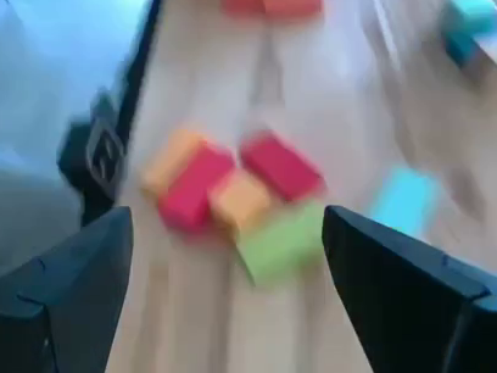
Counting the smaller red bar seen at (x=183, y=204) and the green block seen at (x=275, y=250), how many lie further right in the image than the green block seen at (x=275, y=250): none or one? none
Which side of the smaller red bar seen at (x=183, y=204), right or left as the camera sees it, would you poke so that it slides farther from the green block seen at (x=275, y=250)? right
